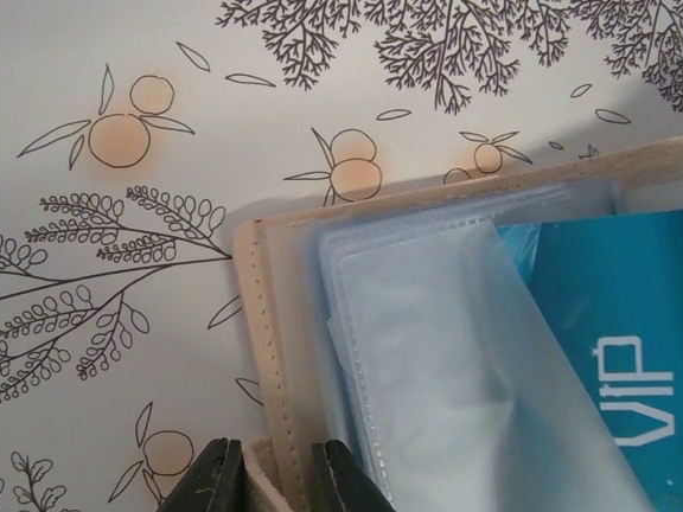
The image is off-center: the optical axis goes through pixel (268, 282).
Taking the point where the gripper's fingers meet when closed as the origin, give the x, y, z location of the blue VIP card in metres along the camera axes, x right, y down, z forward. [0.067, -0.035, -0.003]
